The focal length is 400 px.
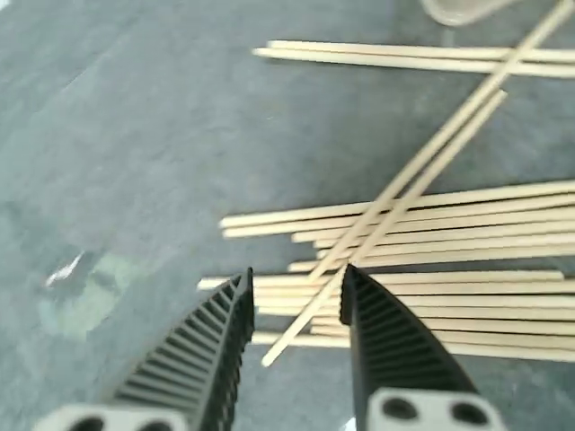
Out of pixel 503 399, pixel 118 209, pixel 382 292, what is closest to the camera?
pixel 382 292

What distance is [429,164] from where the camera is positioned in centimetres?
22.2

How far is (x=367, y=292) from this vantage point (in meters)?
0.117

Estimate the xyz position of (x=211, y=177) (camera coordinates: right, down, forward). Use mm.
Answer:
(-47, -25, 257)

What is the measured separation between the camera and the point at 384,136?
22.9 cm

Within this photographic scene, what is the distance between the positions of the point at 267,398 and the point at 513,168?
0.606ft

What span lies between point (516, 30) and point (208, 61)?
17.9 cm

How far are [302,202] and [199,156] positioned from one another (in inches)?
2.94

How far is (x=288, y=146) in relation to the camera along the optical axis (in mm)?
244

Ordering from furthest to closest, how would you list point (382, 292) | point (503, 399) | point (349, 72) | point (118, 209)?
point (118, 209) > point (349, 72) > point (503, 399) > point (382, 292)

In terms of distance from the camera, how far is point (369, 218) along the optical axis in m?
0.223

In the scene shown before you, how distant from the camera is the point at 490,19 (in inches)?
8.65

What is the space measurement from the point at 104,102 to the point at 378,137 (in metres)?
0.190

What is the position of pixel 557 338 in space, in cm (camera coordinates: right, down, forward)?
(12.9, 5.9, 19.4)

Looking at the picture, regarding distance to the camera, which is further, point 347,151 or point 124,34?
point 124,34

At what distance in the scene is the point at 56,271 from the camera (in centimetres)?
28.3

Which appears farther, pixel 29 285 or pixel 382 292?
pixel 29 285

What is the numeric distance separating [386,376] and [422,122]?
0.173 meters

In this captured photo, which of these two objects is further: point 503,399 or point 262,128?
point 262,128

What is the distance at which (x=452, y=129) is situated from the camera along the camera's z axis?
21.9cm

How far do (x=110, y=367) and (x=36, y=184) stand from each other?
0.463 ft

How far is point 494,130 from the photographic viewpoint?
21.4 cm

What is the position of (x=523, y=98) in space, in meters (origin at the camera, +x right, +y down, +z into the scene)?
(0.123, -0.061, 0.212)
